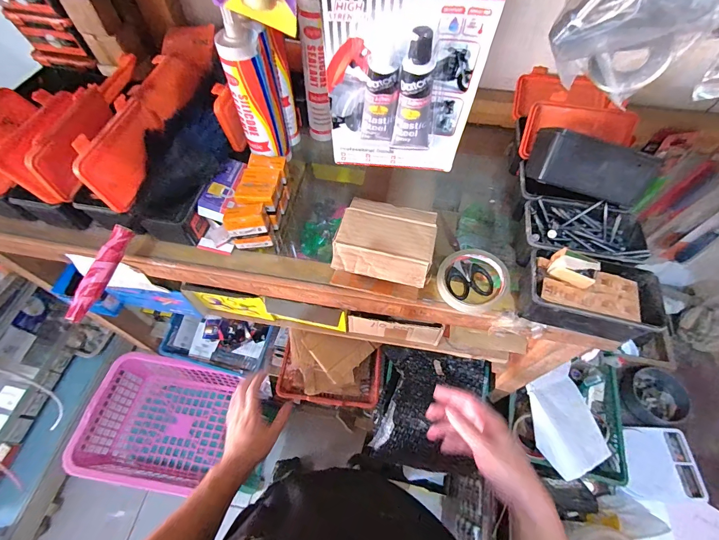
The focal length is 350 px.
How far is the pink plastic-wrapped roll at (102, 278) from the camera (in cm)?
41.1
